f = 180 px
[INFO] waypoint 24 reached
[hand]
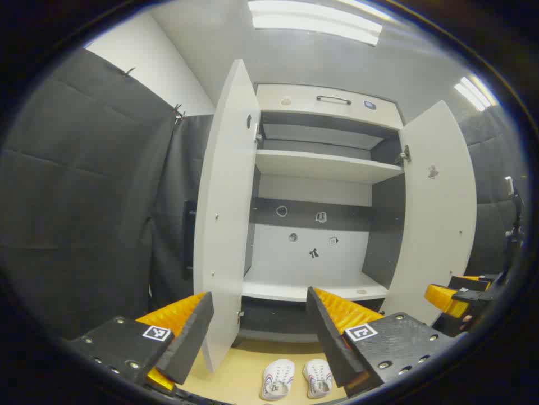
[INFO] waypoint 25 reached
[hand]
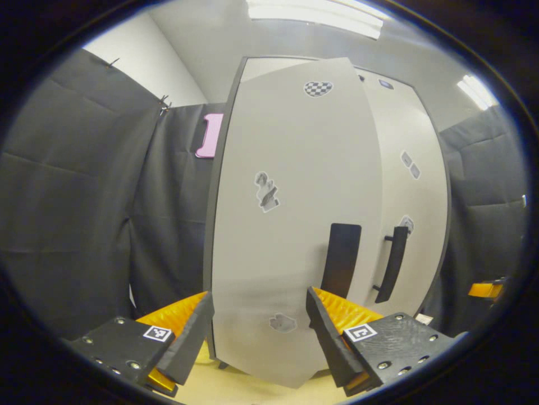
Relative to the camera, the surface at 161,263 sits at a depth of 31in.
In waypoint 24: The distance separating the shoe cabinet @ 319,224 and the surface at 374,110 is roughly 23in.
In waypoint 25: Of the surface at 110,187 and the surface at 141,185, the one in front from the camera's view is the surface at 110,187.
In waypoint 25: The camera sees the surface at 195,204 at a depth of 33in.
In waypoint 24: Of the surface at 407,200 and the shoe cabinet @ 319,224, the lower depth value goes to the surface at 407,200.
